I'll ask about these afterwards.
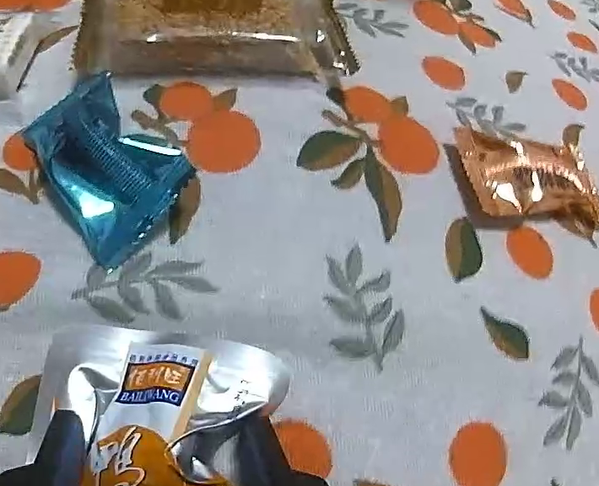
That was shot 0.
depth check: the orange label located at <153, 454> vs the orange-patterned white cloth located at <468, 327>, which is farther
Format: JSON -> {"result": "orange-patterned white cloth"}
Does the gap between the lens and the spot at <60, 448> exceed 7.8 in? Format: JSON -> {"result": false}
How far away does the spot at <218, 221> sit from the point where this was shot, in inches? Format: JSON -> {"result_in": 6.1}
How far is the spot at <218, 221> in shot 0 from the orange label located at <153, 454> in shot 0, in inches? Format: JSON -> {"result_in": 2.9}
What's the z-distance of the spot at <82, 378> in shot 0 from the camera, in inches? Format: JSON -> {"result_in": 4.6}
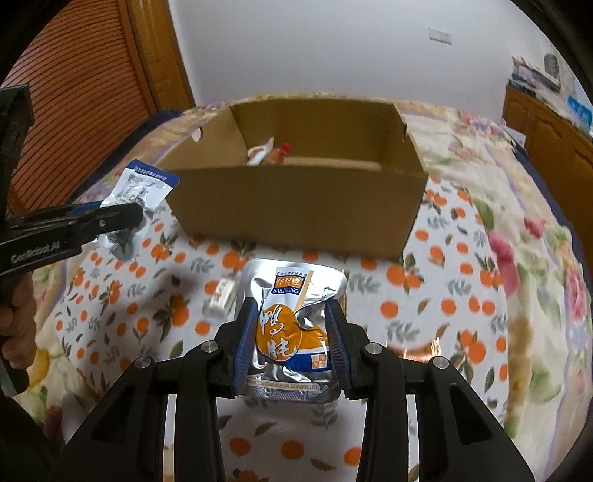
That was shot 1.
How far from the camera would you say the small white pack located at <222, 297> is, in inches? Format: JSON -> {"result_in": 9.4}
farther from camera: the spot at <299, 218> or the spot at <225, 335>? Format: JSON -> {"result": "spot at <299, 218>"}
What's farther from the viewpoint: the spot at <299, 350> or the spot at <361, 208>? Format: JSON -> {"result": "spot at <361, 208>"}
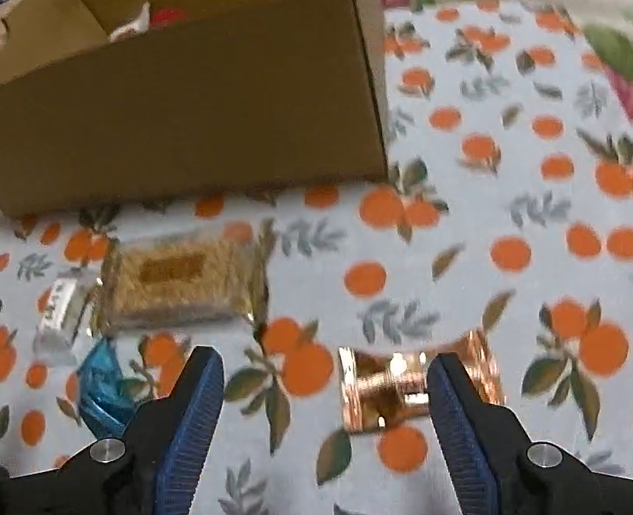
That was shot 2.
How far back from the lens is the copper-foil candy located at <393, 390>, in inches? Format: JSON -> {"result_in": 7.7}
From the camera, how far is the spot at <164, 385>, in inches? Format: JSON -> {"result_in": 9.2}
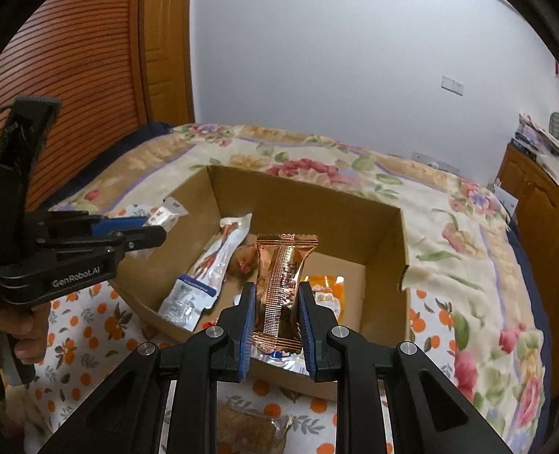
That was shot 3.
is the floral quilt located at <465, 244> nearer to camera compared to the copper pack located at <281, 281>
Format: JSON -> {"result": false}
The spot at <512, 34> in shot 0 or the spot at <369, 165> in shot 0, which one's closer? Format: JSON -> {"result": "spot at <369, 165> in shot 0"}
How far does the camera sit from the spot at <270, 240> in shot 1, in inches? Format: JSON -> {"result_in": 11.3}
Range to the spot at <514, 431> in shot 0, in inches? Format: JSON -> {"result_in": 5.6}
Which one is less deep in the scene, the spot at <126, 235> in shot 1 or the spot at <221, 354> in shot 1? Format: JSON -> {"result": "spot at <221, 354> in shot 1"}
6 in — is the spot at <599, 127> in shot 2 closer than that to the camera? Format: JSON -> {"result": false}
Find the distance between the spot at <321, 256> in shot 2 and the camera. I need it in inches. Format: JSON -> {"result_in": 10.0}
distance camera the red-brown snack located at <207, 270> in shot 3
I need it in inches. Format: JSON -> {"result_in": 12.2}
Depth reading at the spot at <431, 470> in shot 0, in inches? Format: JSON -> {"result_in": 5.2}
